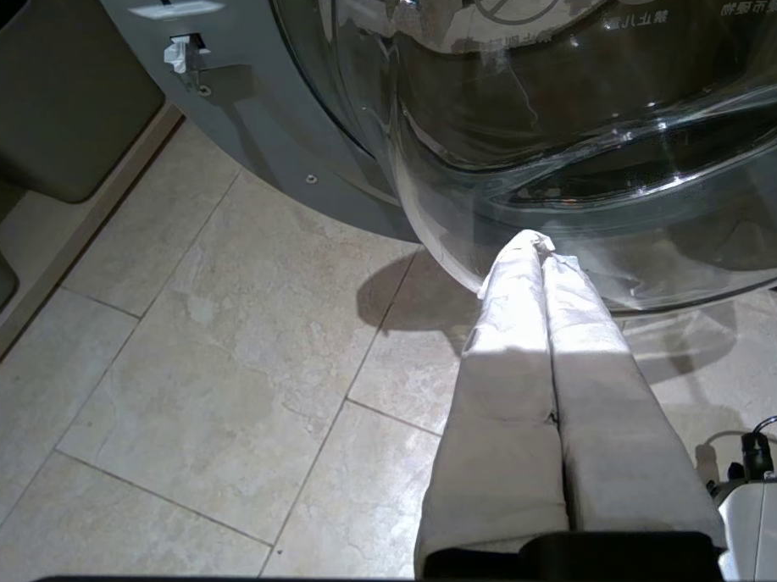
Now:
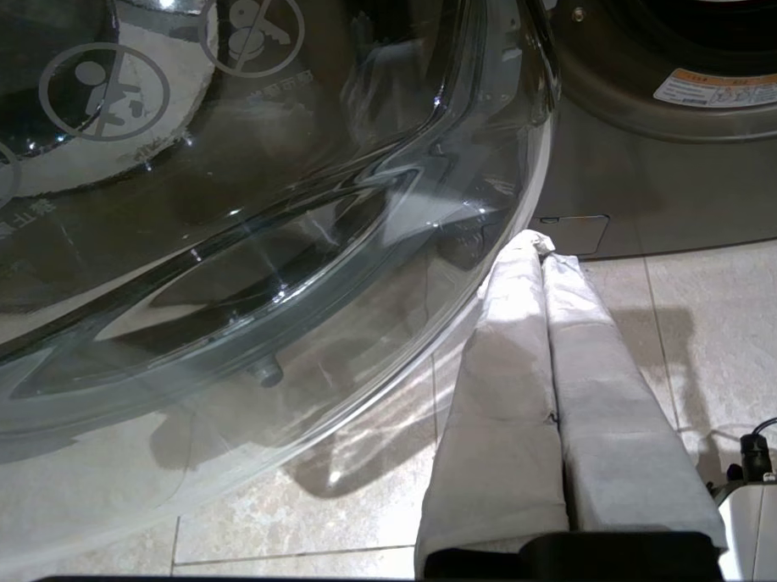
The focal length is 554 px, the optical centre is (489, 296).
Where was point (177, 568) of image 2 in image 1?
[348, 403]
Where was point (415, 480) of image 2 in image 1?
hidden
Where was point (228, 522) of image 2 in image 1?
[400, 385]
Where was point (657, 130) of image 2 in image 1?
out of view
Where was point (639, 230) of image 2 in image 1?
out of view
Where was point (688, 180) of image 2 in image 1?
out of view
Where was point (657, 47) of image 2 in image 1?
out of view
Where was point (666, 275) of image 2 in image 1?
out of view
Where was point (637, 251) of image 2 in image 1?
out of view
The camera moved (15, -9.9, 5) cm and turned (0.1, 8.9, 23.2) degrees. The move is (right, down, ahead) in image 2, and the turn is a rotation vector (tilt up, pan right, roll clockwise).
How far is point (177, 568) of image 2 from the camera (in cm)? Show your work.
Match in image 1: (348, 403)
Lens distortion: small
Corrected for the turn = (348, 403) rotated by (-0.1, -8.9, -23.2) degrees = (312, 476)
Shift in x = 312 - 177 = 135 px
Pixels from centre = 312 - 489 = -177 px
Depth = (focal length * move right - pixels from centre * move ahead) / shift = (554 * 15 - (-177) * 5) / 135 = (8310 - (-885)) / 135 = 9195 / 135 = 68.1 cm
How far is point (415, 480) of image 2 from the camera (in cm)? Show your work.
Match in image 1: hidden, so can't triangulate
Estimated depth ~ 71.3 cm
